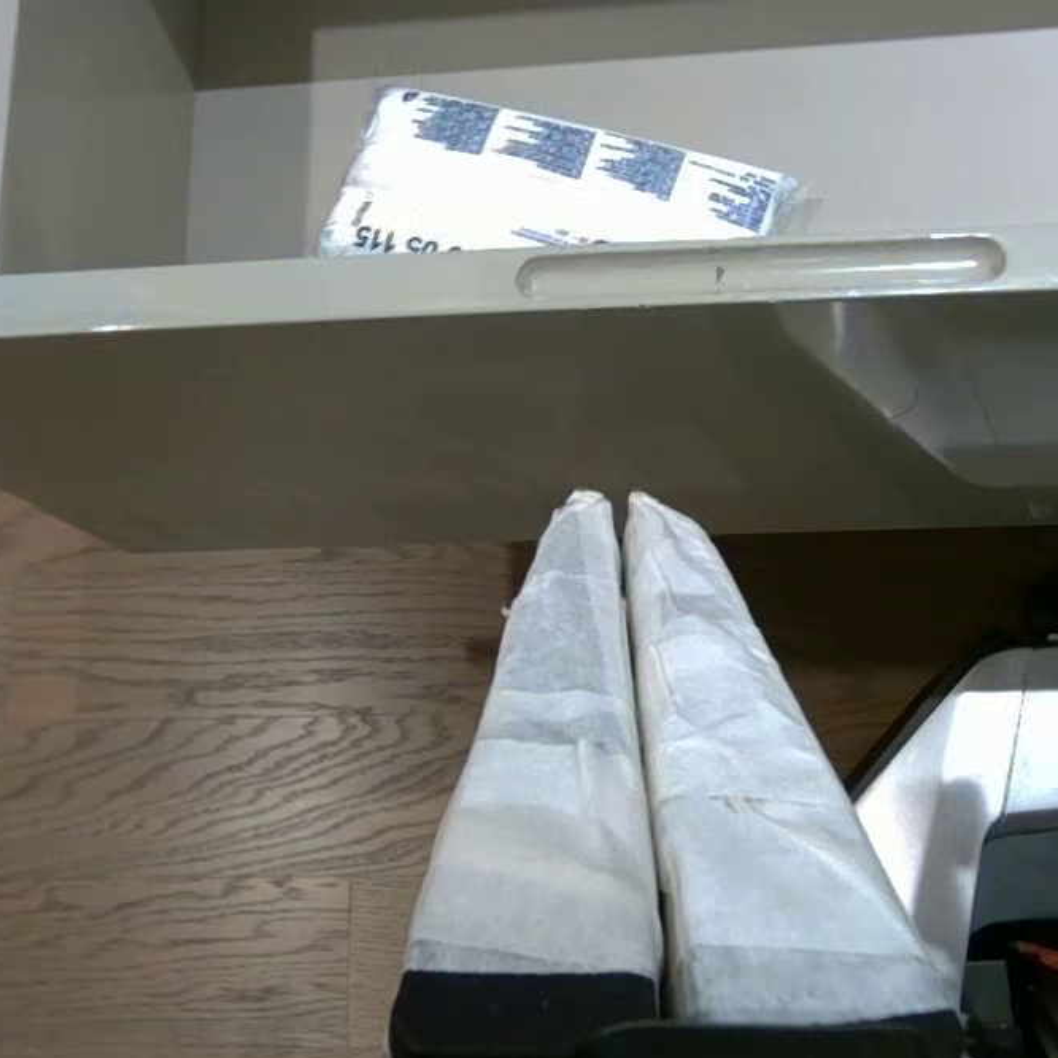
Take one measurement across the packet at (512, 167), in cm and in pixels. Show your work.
Physical size ≈ 17.8 cm
Endpoints: (346, 172), (735, 162)
Size in pixels = √((735 − 346)² + (172 − 162)²) = 389 px
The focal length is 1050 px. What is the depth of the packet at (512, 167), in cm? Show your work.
Depth = focal length × physical size / size in pixels = 1050 × 17.8 / 389 = 48.0 cm
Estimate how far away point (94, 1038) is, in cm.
83.1
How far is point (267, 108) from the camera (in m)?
0.535
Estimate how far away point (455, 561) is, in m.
0.896
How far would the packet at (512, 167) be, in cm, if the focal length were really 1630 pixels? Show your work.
Depth = focal length × physical size / size in pixels = 1630 × 17.8 / 389 = 74.6 cm
